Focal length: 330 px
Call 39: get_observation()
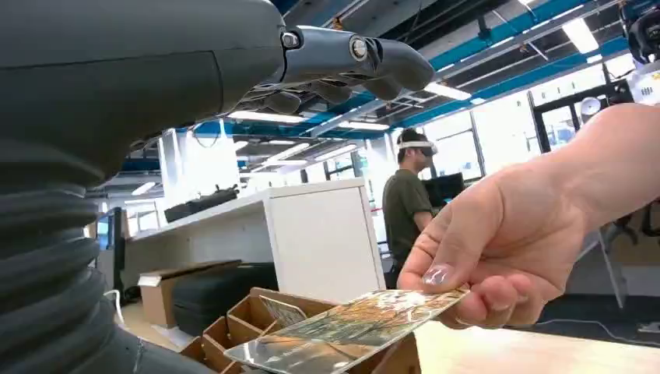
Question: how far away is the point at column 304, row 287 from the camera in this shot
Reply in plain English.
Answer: From the viewpoint of this photo, the point at column 304, row 287 is 478 millimetres away.

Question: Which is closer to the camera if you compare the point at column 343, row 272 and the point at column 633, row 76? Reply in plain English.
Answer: Between the point at column 343, row 272 and the point at column 633, row 76, the one that comes first in depth is the point at column 343, row 272.

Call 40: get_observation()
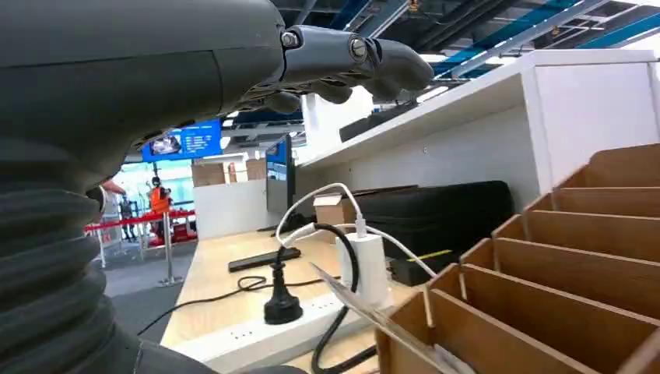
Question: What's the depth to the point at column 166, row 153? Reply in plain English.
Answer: The distance from the camera to the point at column 166, row 153 is 5933 millimetres.

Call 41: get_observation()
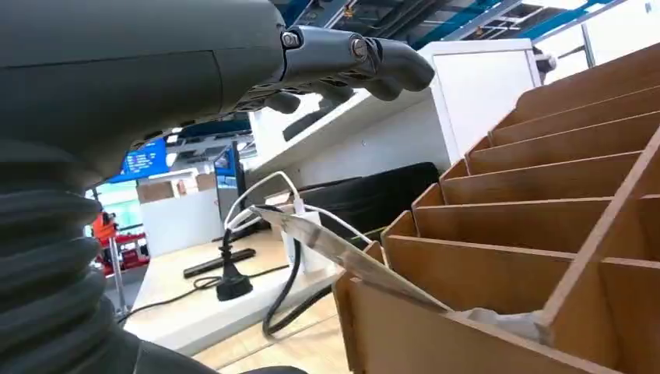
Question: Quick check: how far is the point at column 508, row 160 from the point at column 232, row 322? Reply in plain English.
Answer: distance from the point at column 508, row 160 to the point at column 232, row 322 is roughly 275 millimetres

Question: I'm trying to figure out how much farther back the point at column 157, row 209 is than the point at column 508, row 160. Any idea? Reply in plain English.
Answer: The depth of the point at column 157, row 209 exceeds that of the point at column 508, row 160 by 1289 millimetres.

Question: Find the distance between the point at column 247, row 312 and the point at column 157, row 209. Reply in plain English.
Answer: The 3D distance between the point at column 247, row 312 and the point at column 157, row 209 comes to 1338 millimetres.

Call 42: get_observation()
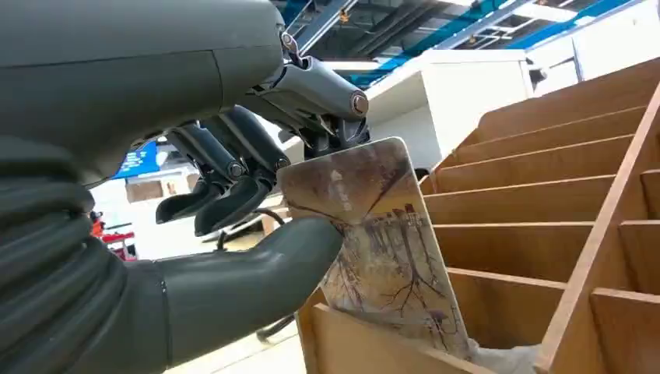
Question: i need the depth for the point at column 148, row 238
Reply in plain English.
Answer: The point at column 148, row 238 sits 1434 millimetres from the camera.

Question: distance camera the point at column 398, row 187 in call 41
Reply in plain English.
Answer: The depth of the point at column 398, row 187 in call 41 is 593 millimetres.

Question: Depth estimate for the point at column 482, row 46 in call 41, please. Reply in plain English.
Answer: The point at column 482, row 46 in call 41 lies at roughly 432 millimetres from the camera.

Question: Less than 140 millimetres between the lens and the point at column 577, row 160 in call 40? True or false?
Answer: false

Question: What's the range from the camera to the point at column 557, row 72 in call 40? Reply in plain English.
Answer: Along the camera's viewing axis, the point at column 557, row 72 in call 40 is 340 millimetres out.

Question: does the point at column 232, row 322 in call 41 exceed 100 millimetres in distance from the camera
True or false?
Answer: true

